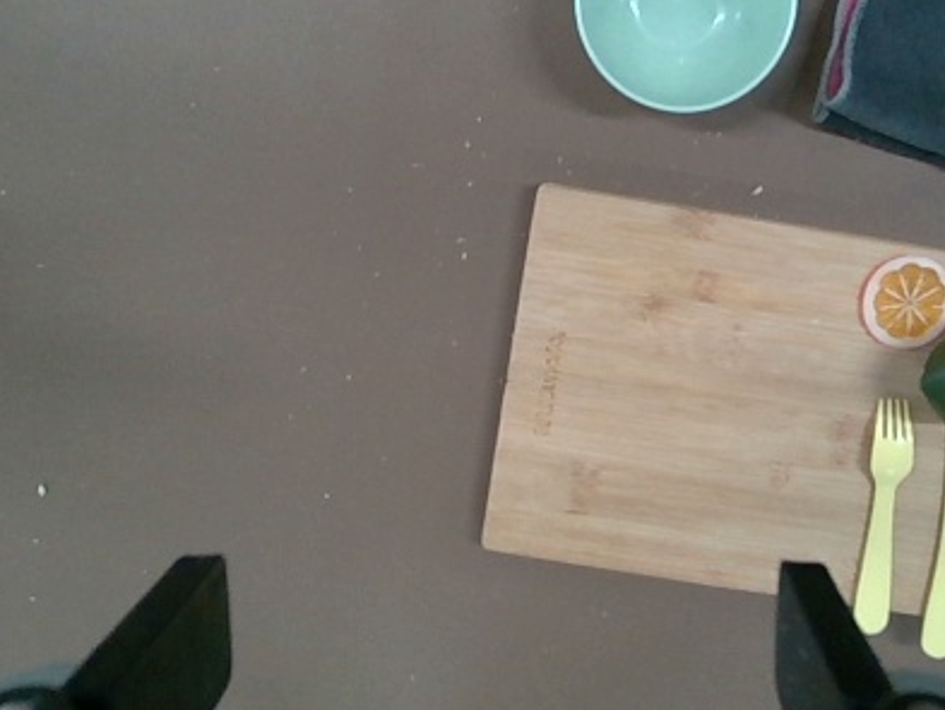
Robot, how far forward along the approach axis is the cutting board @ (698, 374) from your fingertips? 0.407 metres
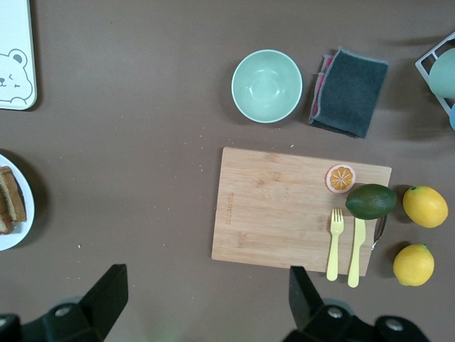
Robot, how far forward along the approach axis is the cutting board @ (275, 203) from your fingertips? 0.383 metres
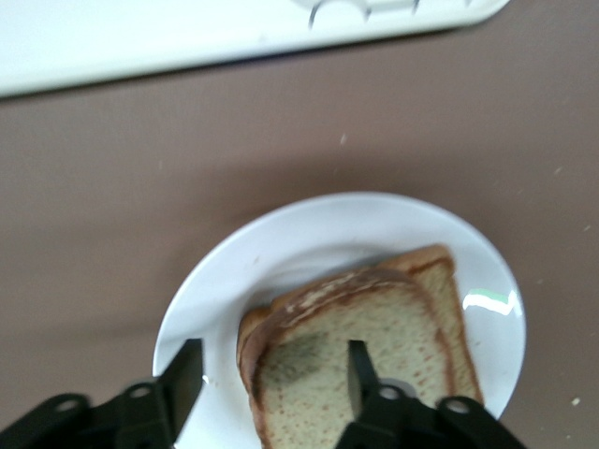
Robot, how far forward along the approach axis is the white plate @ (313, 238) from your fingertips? 0.042 metres
